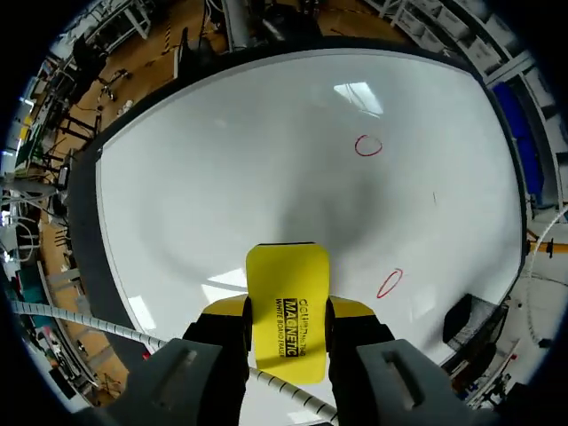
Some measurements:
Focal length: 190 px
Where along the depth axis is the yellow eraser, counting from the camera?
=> 9.7 cm
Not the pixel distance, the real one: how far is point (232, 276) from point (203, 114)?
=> 18.4 cm
